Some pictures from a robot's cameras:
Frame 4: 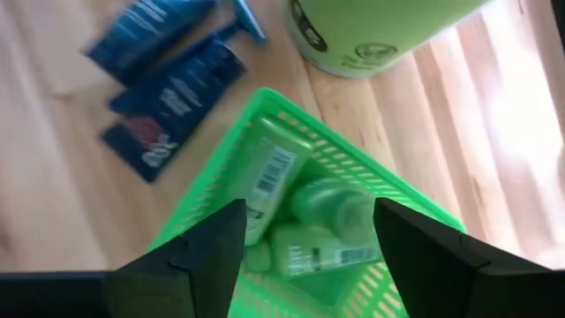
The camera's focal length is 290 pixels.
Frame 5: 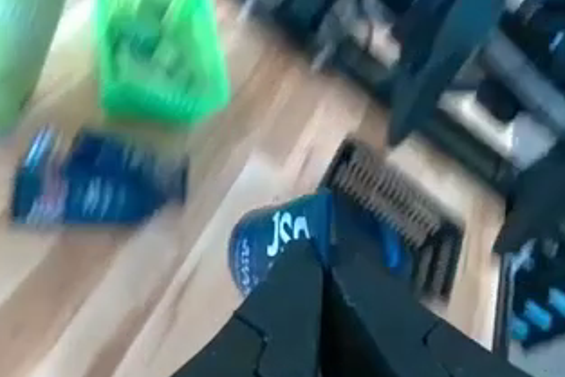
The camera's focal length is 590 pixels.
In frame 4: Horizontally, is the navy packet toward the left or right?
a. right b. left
b
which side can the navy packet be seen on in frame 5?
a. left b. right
a
